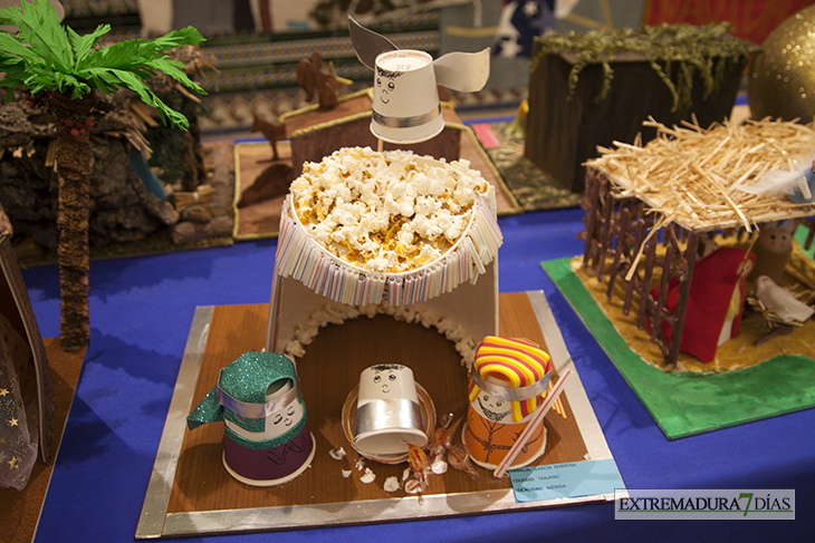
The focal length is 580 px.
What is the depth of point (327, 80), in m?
0.770
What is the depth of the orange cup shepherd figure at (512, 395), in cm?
43.4
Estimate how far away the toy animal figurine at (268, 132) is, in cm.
82.9
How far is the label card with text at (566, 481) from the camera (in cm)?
45.4
